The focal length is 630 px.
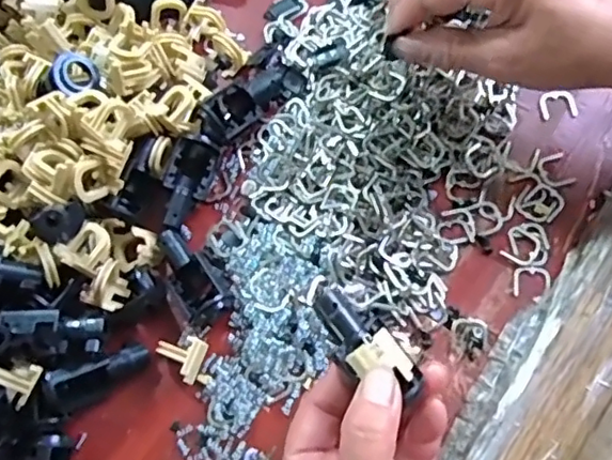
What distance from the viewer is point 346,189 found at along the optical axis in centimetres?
34.5

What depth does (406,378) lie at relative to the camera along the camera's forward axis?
243 mm

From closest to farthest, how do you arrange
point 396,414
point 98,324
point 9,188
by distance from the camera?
point 396,414, point 98,324, point 9,188

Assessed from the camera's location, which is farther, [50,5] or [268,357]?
[50,5]

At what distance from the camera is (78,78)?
1.165 ft

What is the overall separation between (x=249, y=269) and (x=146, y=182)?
8.2 centimetres

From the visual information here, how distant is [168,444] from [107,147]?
157 mm

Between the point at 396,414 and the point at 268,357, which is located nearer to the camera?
the point at 396,414

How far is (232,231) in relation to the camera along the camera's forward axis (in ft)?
1.15

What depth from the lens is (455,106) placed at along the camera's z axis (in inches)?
14.24

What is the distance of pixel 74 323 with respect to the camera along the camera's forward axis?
0.30m

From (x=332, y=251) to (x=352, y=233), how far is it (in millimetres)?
16

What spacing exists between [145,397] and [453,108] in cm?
23.2

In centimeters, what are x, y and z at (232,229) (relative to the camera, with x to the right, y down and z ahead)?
(-4.1, 0.0, 35.0)

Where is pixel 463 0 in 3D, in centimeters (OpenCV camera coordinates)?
(7.0, -10.3, 28.6)

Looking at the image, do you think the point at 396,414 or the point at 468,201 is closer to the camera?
the point at 396,414

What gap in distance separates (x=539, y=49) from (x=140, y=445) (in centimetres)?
26.9

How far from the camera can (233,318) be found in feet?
1.09

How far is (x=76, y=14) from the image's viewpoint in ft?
1.23

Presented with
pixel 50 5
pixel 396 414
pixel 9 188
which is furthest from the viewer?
pixel 50 5

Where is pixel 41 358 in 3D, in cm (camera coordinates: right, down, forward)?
(-13.0, 6.3, 30.1)

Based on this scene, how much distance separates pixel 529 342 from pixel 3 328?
255 millimetres

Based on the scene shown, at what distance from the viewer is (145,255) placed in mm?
336
